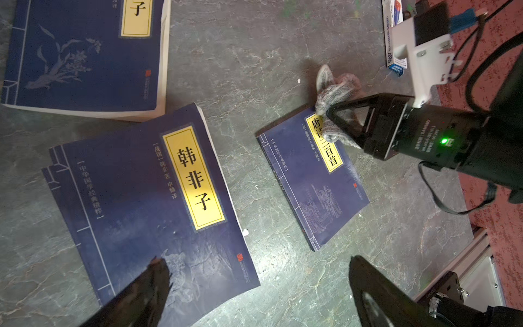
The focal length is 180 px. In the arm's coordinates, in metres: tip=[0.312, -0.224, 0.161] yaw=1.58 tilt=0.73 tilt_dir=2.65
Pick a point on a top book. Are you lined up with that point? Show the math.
Top book: pixel (88, 59)
Spot straight below the gripper: (222, 232)
Gap right in the image ≈ -0.133 m
Gap up in the image ≈ 0.160 m
Image right, in the arm's axes = (cos(yaw), sin(yaw)) = (cos(1.58), sin(1.58)) = (-0.009, 1.000)
Image up, in the arm's axes = (-sin(yaw), cos(yaw)) = (-1.000, -0.009)
Move = gap right × image right + gap up × image up = -0.133 × (-0.009, 1.000) + 0.160 × (-1.000, -0.009) = (-0.159, -0.134) m
Goal = tip + move = (0.312, -0.224) + (-0.159, -0.134) = (0.153, -0.358) m
Distance to move = √((-0.159)² + (-0.134)²) = 0.208 m
Lined up (within 0.02 m)? 0.208 ≥ 0.02, so no
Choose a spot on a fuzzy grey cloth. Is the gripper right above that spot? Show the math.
Fuzzy grey cloth: pixel (336, 90)
Spot straight below the gripper: (222, 232)
Gap right in the image ≈ 0.174 m
Gap up in the image ≈ 0.180 m
Image right, in the arm's axes = (cos(yaw), sin(yaw)) = (cos(1.58), sin(1.58)) = (-0.009, 1.000)
Image up, in the arm's axes = (-sin(yaw), cos(yaw)) = (-1.000, -0.009)
Move = gap right × image right + gap up × image up = 0.174 × (-0.009, 1.000) + 0.180 × (-1.000, -0.009) = (-0.182, 0.172) m
Goal = tip + move = (0.312, -0.224) + (-0.182, 0.172) = (0.130, -0.052) m
Distance to move = √((-0.182)² + 0.172²) = 0.250 m
Lined up (within 0.02 m)? 0.250 ≥ 0.02, so no
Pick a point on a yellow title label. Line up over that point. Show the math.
Yellow title label: pixel (180, 141)
Spot straight below the gripper: (222, 232)
Gap right in the image ≈ -0.041 m
Gap up in the image ≈ 0.079 m
Image right, in the arm's axes = (cos(yaw), sin(yaw)) = (cos(1.58), sin(1.58)) = (-0.009, 1.000)
Image up, in the arm's axes = (-sin(yaw), cos(yaw)) = (-1.000, -0.009)
Move = gap right × image right + gap up × image up = -0.041 × (-0.009, 1.000) + 0.079 × (-1.000, -0.009) = (-0.079, -0.042) m
Goal = tip + move = (0.312, -0.224) + (-0.079, -0.042) = (0.233, -0.266) m
Distance to move = √((-0.079)² + (-0.042)²) = 0.089 m
Lined up to begin with (within 0.02 m)? 0.089 ≥ 0.02, so no
